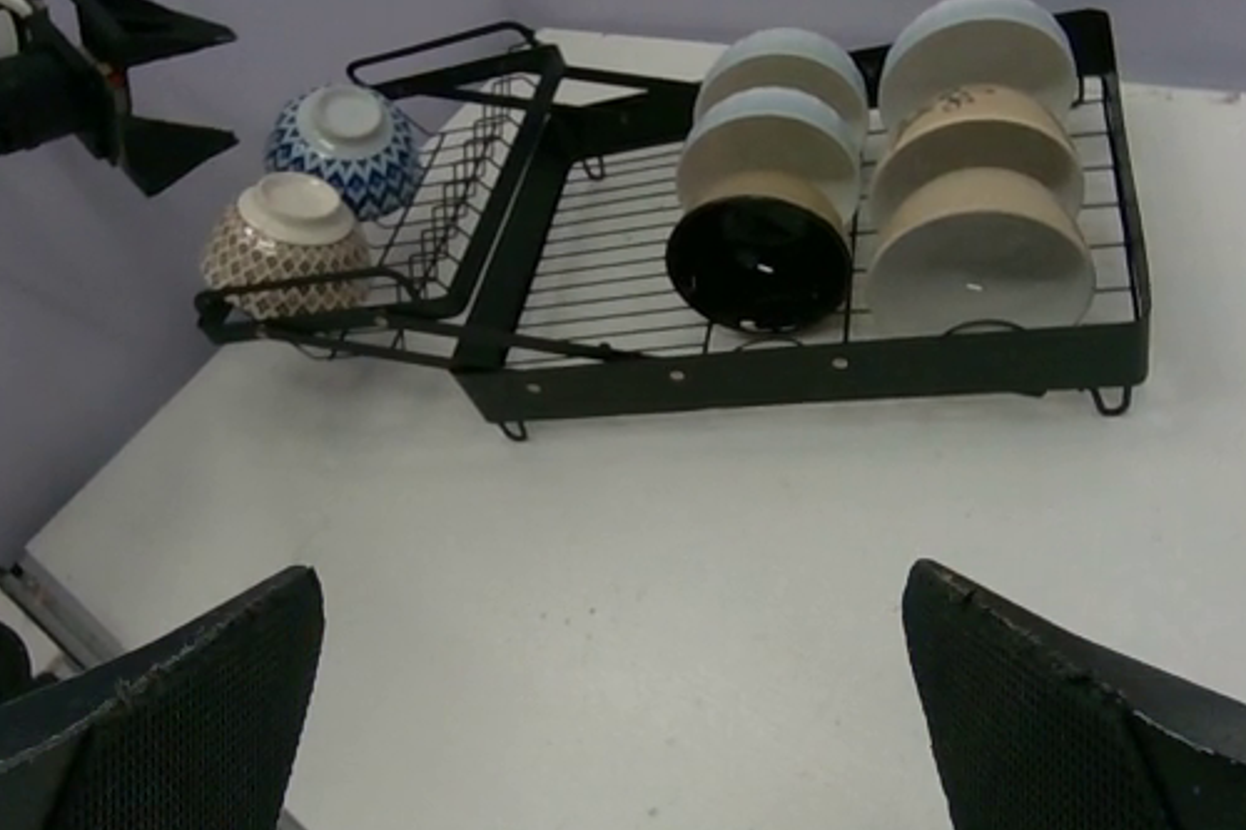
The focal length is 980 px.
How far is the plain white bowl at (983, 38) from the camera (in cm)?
56.5
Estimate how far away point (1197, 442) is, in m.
0.496
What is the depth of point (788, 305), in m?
0.608
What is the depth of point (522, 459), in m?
0.652
